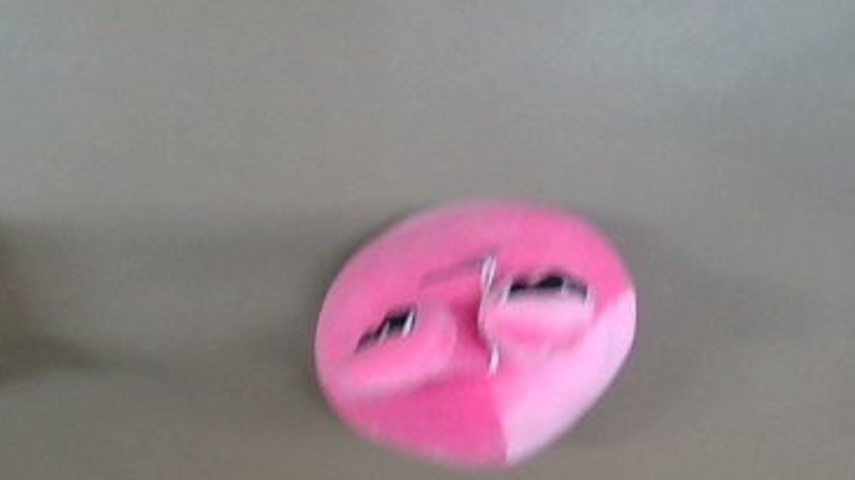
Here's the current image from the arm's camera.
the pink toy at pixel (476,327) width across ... 17 cm
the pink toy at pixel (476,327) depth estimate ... 44 cm
